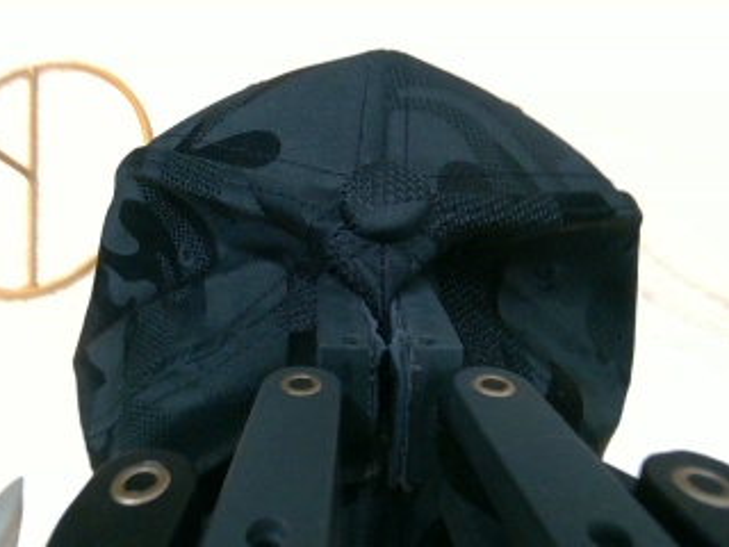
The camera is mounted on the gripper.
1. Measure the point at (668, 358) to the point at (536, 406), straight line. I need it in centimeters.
Somewhere around 21.0 centimeters.
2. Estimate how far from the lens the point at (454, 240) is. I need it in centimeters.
It's 9.9 centimeters away.
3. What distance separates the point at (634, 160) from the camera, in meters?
I'd say 0.266 meters.
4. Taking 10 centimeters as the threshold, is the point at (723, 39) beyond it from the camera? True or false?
true
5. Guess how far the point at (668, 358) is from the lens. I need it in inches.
About 9.5 inches from the camera.
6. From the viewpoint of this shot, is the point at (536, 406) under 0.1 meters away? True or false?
true
